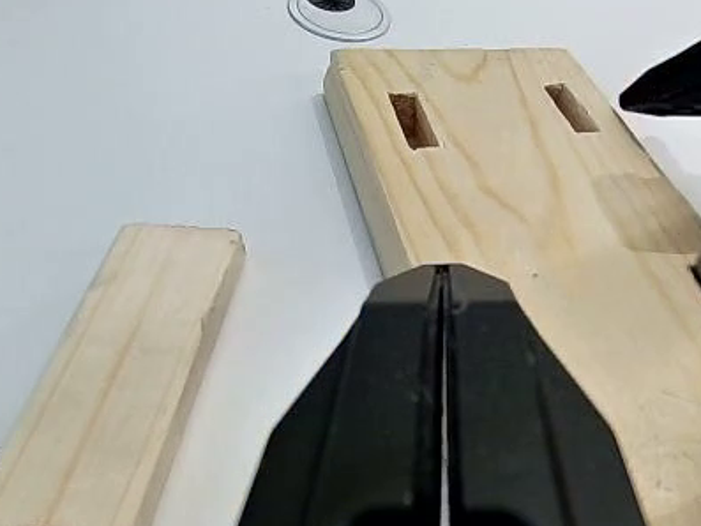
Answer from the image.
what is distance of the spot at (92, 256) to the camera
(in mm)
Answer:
Around 200 mm.
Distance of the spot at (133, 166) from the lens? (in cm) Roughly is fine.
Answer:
23 cm, roughly.
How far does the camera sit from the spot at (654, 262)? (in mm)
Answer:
The spot at (654, 262) sits about 189 mm away.
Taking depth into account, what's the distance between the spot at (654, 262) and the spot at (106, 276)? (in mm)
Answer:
Around 189 mm, point to point.
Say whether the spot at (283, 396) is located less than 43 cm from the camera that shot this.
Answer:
Yes.
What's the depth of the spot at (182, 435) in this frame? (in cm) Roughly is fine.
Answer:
That's 16 cm.
